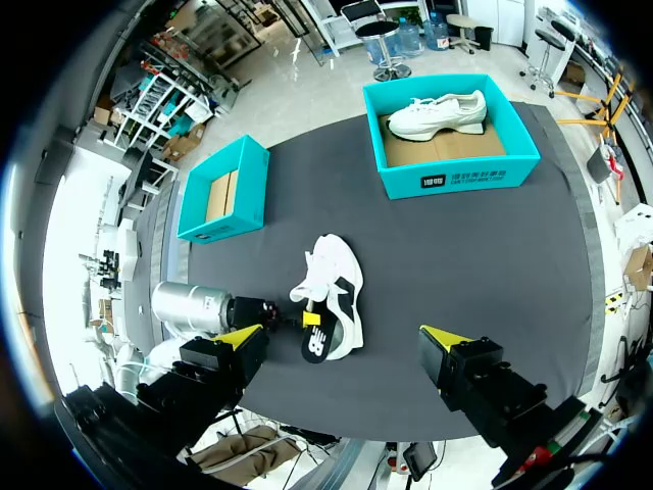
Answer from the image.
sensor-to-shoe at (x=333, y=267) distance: 0.5 meters.
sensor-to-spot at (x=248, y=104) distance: 2.3 meters.
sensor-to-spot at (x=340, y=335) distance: 0.5 meters.
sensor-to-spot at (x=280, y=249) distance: 0.6 meters.
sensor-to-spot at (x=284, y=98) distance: 2.0 meters.
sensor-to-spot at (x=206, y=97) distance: 2.1 meters.
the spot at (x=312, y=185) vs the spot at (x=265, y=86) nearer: The spot at (x=312, y=185).
